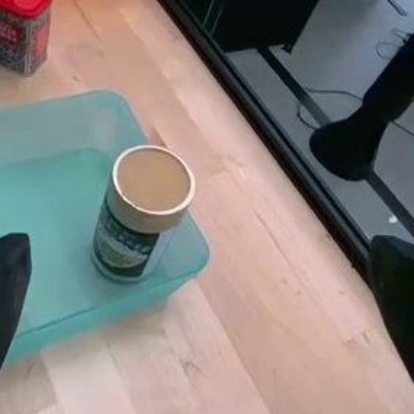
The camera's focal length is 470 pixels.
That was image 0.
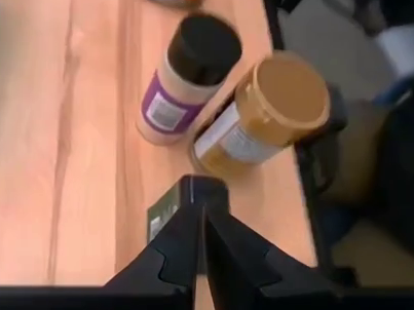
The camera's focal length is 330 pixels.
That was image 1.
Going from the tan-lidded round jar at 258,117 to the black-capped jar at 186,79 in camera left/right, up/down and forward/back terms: 0.045 m left, 0.025 m up and 0.005 m forward.
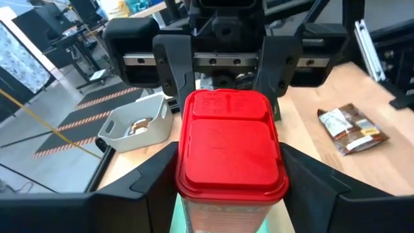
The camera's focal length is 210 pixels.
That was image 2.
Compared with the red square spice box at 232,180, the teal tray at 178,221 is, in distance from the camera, farther.
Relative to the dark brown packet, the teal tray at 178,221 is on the left in the image.
